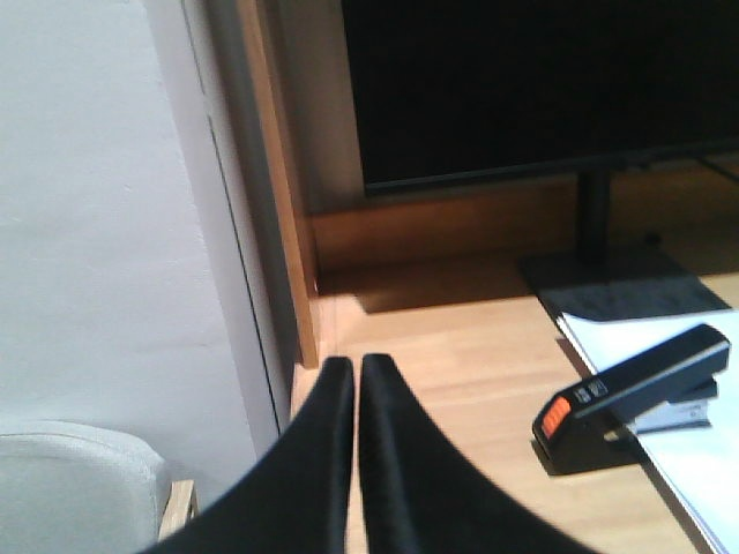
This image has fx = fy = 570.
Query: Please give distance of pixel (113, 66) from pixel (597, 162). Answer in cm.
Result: The distance is about 44.1 centimetres.
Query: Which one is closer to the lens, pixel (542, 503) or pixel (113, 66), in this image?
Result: That would be pixel (542, 503).
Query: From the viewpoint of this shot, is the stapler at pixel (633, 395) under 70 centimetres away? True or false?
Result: True.
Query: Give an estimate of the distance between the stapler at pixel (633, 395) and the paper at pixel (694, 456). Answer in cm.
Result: About 5.9 centimetres, straight-line.
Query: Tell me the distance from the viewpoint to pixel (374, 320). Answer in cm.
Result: 62.6 centimetres.
